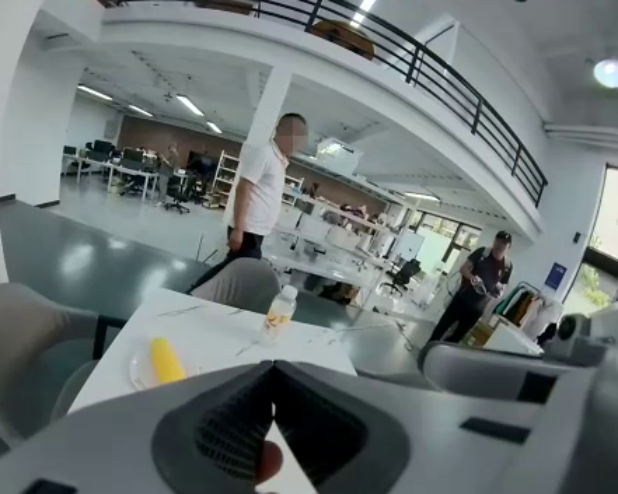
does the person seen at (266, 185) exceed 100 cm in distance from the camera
yes
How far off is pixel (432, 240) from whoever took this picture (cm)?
That's 540.5 cm.
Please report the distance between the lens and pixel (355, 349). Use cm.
Pixel (355, 349) sits about 221.3 cm away.
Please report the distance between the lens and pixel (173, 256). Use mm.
About 2379 mm.
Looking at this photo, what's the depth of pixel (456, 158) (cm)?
Estimated at 260.0 cm.
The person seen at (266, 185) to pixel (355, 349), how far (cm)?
Straight line: 194.5 cm.
